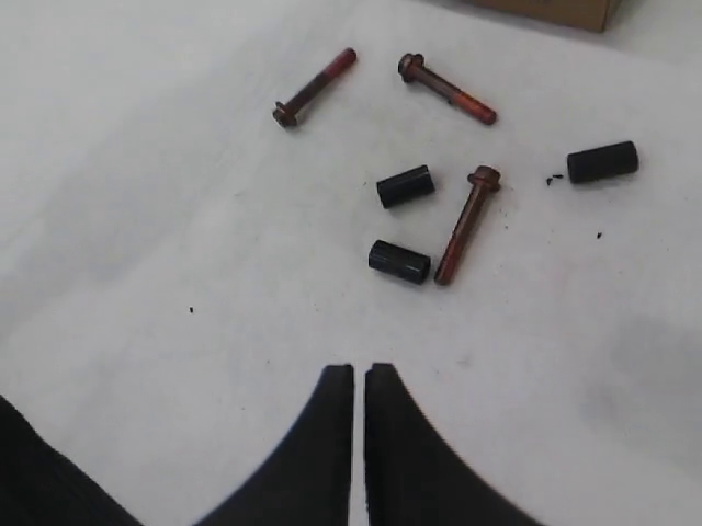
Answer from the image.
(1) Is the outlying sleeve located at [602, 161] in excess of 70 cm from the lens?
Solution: No.
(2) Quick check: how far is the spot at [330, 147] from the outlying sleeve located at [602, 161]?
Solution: Looks like 16.9 cm.
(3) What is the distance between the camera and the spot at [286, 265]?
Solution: Its depth is about 34.7 cm.
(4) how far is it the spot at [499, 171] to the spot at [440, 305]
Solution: 8.9 cm or so.
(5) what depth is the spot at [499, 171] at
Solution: About 32.4 cm from the camera.
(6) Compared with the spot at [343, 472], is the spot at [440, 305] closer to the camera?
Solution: No.
